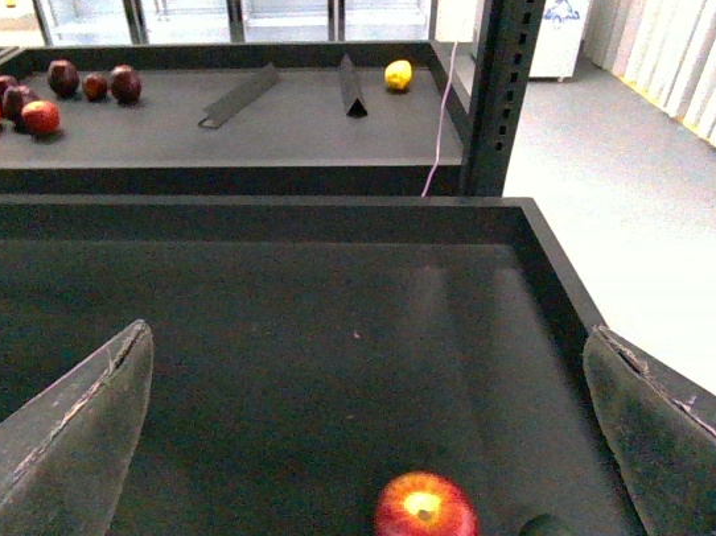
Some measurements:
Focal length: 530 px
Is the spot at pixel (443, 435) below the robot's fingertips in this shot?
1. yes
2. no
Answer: 1
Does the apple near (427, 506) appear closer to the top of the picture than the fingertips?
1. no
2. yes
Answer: 1
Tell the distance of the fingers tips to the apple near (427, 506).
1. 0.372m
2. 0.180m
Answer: 1
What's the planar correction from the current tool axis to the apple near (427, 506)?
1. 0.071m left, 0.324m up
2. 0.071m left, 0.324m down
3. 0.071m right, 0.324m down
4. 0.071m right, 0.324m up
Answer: 3
